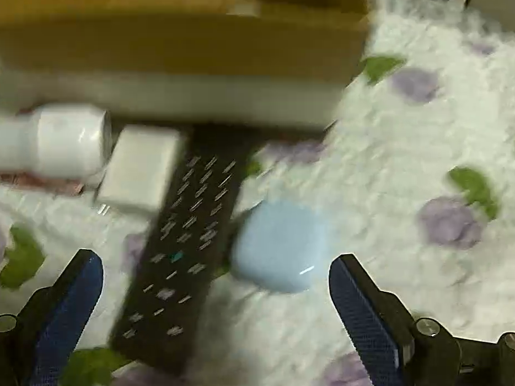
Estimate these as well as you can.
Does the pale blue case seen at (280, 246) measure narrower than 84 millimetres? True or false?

true

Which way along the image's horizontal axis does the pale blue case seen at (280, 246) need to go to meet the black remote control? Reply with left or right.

left

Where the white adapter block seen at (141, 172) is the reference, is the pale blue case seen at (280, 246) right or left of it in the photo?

right

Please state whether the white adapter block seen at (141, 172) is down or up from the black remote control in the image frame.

up

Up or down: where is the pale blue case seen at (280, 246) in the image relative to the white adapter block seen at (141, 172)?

down

